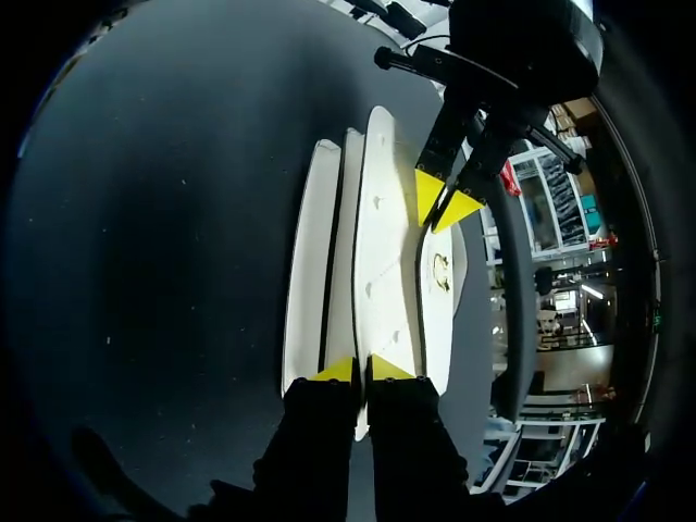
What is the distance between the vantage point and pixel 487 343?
1.265ft

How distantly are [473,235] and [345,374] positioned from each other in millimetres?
388

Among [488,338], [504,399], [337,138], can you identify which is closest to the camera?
[337,138]

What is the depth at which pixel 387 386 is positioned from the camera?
8.0cm

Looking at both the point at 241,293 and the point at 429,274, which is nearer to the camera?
the point at 241,293

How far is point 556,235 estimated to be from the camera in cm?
183.0

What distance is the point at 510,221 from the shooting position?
817mm

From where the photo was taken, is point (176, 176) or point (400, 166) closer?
point (176, 176)

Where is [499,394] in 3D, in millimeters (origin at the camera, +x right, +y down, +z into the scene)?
(643, 574, 807)

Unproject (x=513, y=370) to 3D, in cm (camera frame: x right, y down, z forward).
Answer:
(65.8, 43.1, 76.0)

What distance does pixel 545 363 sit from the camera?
3267 millimetres

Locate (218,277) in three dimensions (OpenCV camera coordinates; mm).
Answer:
(-81, 4, 113)

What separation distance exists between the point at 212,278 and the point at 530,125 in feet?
0.66

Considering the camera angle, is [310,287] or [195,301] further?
[310,287]

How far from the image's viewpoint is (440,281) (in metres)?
0.16

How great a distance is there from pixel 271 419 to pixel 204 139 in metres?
0.19

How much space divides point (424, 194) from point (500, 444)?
1847mm

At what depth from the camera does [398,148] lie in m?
0.15

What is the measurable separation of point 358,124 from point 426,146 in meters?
0.13

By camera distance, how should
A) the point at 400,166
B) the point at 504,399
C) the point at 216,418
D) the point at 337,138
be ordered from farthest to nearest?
the point at 504,399 > the point at 337,138 > the point at 400,166 > the point at 216,418

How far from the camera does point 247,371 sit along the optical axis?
0.12 m

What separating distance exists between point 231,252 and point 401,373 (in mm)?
112

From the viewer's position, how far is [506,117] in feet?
0.30
